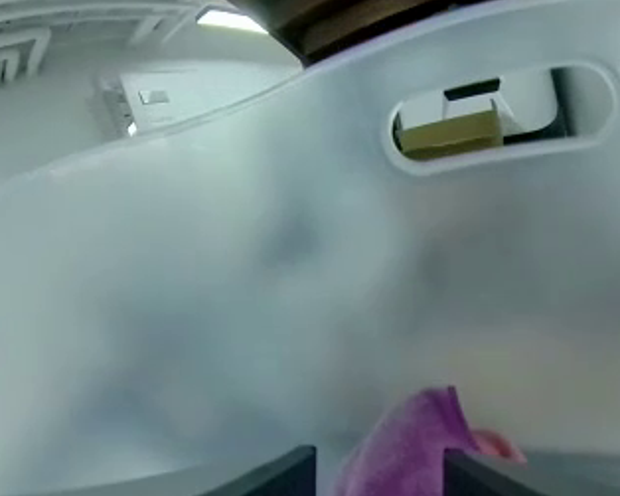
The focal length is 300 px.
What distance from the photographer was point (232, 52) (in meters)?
3.21

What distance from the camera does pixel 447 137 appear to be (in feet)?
2.55

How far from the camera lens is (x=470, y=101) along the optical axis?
77.4 centimetres

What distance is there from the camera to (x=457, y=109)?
2.638 feet

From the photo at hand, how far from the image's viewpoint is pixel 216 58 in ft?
9.96

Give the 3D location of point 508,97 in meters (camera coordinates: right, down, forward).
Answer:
(0.536, -0.459, 0.713)

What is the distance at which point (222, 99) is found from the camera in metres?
3.06

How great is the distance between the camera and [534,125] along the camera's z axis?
0.70 m

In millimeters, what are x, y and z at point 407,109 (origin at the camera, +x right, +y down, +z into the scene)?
(295, -457, 913)

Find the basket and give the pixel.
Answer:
[247, 281]

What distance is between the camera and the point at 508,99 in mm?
714
